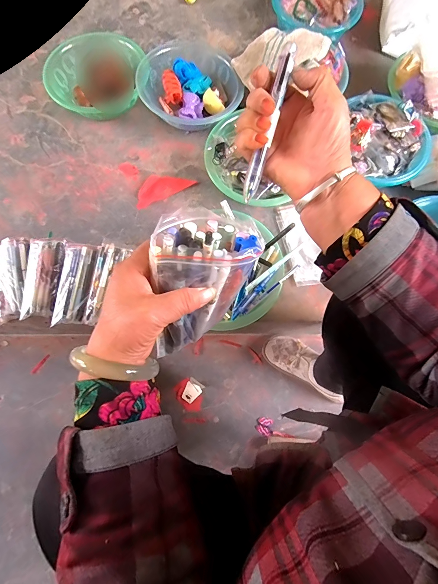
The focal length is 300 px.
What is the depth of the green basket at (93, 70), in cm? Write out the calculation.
Opposite edges: (41, 74), (135, 74)
True size parallel to the image plane: about 23.0 cm
Size in the image = 135 - 41 = 94 px
Distance from the camera = focal length * true size / size in the image = 300 * 23.0 / 94 = 73.4 cm
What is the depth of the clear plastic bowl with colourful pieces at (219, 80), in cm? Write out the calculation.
Opposite edges: (135, 85), (243, 85)
True size parallel to the image plane: about 25.8 cm
Size in the image = 243 - 135 = 108 px
Distance from the camera = focal length * true size / size in the image = 300 * 25.8 / 108 = 71.7 cm
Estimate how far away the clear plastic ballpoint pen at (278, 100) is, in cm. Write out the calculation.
Opposite edges: (292, 43), (246, 202)
True size parallel to the image plane: about 15.6 cm
Size in the image = sqrt((292 - 246)^2 + (202 - 43)^2) = 166 px
Distance from the camera = focal length * true size / size in the image = 300 * 15.6 / 166 = 28.2 cm
